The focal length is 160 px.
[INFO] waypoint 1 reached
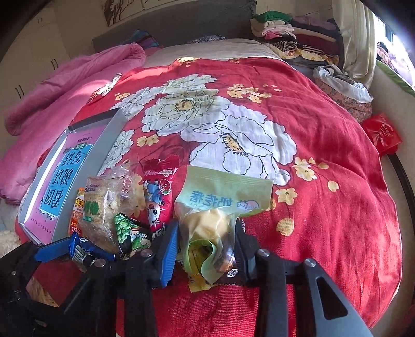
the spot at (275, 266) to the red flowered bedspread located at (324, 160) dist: 18.0 centimeters
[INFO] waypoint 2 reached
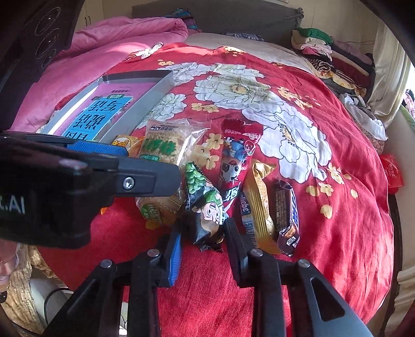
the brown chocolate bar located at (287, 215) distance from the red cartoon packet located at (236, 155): 6.6 centimeters
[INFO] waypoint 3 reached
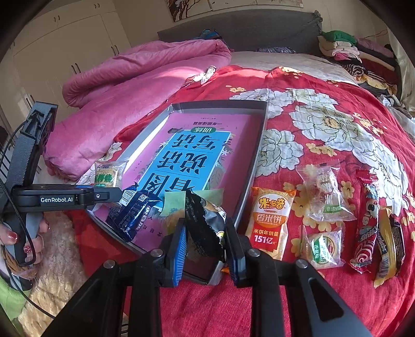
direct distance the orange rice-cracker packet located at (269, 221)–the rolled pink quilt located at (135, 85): 58.9 centimeters
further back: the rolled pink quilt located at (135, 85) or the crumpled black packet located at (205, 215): the rolled pink quilt
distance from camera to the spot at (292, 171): 18.0 centimeters
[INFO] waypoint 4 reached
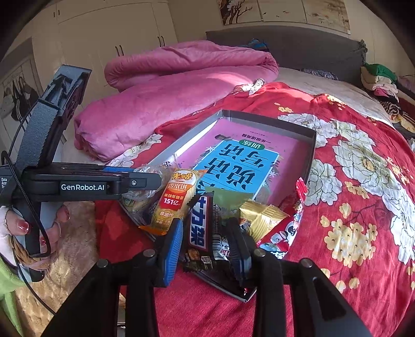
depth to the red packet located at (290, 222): 11.8 centimeters
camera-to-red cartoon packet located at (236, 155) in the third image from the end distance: 12.7 centimeters
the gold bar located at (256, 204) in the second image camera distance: 12.4 centimeters
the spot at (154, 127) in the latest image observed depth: 38.1 centimeters
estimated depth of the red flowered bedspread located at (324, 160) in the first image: 17.1 centimeters
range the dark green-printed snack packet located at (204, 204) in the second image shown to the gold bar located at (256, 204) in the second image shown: 4.7 centimeters
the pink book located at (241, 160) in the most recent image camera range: 25.7 centimeters
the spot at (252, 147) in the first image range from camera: 18.3 centimeters
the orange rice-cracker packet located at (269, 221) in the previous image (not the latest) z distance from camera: 13.1 centimeters
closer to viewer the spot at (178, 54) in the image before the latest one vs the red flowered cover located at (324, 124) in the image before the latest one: the red flowered cover located at (324, 124) in the image before the latest one
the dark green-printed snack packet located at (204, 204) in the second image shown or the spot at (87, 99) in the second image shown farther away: the spot at (87, 99) in the second image shown
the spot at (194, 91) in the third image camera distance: 43.9 centimeters
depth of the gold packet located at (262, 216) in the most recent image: 10.5 centimeters
